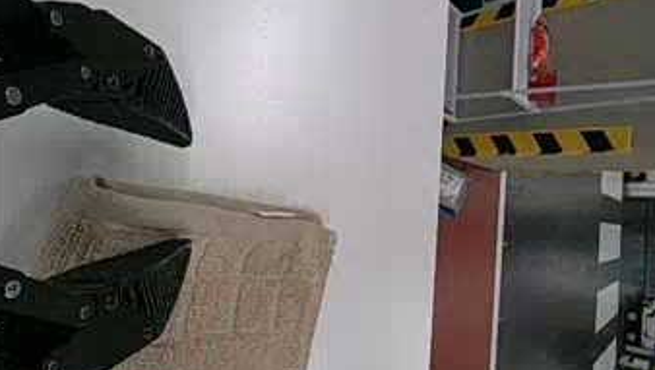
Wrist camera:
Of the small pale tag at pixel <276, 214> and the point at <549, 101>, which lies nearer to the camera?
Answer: the small pale tag at pixel <276, 214>
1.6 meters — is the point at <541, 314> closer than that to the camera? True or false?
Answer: false
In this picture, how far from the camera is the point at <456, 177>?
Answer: ~1.94 meters
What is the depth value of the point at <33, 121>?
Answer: ~0.18 meters
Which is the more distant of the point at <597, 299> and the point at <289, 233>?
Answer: the point at <597, 299>
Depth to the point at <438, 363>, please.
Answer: ~2.15 meters
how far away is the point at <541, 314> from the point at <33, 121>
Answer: ~4.06 meters
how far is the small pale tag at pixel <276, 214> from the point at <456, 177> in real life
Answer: ~1.79 meters
